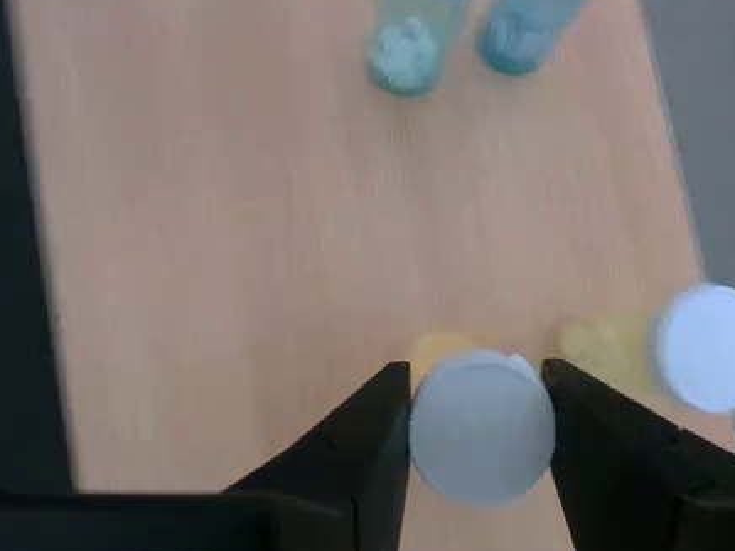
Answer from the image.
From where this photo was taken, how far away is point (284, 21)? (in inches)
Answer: 6.9 in
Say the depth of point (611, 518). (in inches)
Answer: 2.7 in
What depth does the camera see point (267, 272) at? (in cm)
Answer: 16.4 cm
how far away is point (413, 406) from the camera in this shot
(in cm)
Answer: 10.3 cm
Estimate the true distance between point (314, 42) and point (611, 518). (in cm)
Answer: 15.7 cm
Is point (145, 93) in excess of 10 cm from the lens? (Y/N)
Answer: Y
